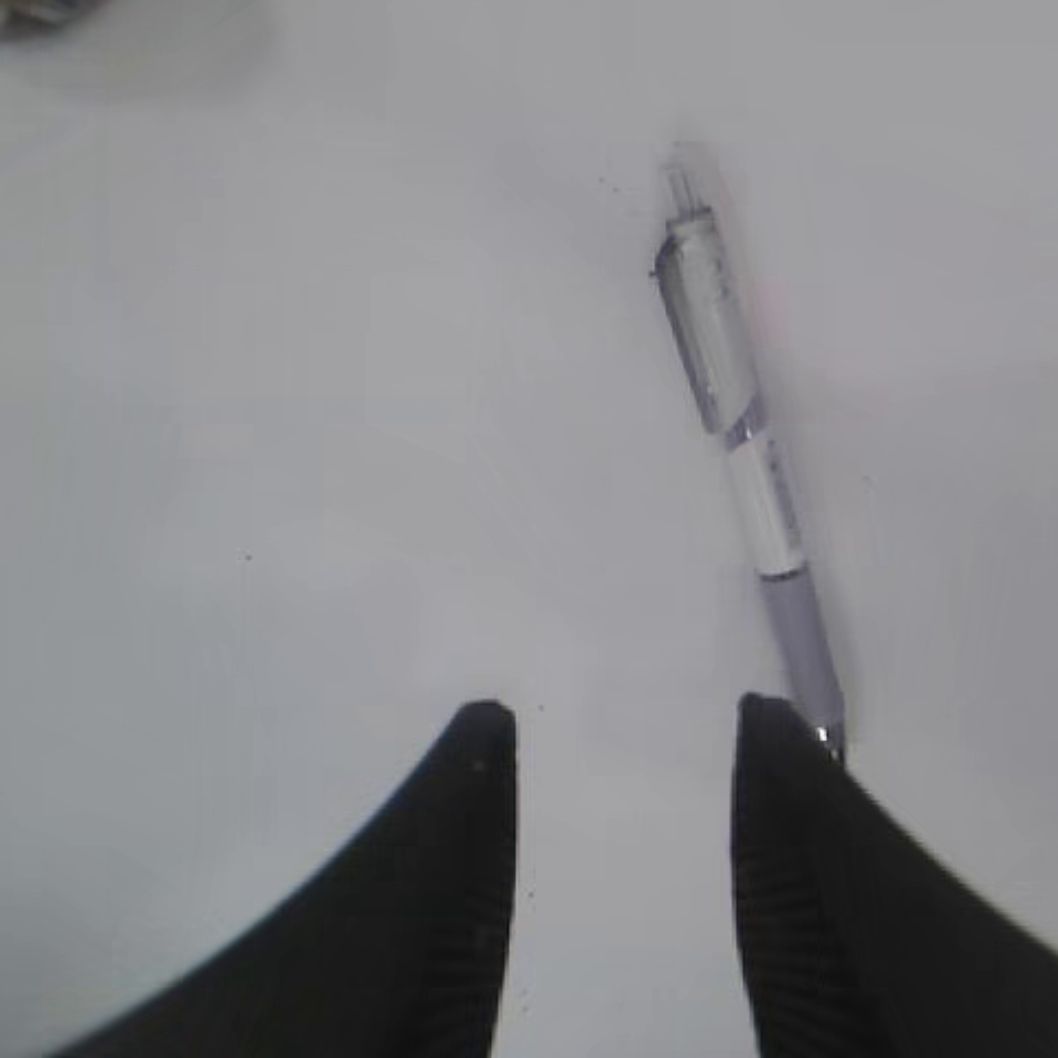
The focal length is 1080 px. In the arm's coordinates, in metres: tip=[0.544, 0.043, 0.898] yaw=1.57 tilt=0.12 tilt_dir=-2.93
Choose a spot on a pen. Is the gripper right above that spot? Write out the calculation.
Pen: at (750, 452)
Going straight down, the gripper lands at: (633, 482)
Error right in the image: about 0.026 m
Error up in the image: about 0.009 m
Image right, in the arm's axes = (cos(yaw), sin(yaw)) = (cos(1.57), sin(1.57)) = (0.001, 1.000)
Image up, in the arm's axes = (-sin(yaw), cos(yaw)) = (-1.000, 0.001)
Move = error right * image right + error up * image up = 0.026 * (0.001, 1.000) + 0.009 * (-1.000, 0.001) = (-0.009, 0.026) m
Target = tip + move = (0.544, 0.043) + (-0.009, 0.026) = (0.535, 0.069) m
Length of the move = sqrt((-0.009)^2 + 0.026^2) = 0.028 m
Lined up (within 0.02 m)? 0.028 >= 0.02, so no
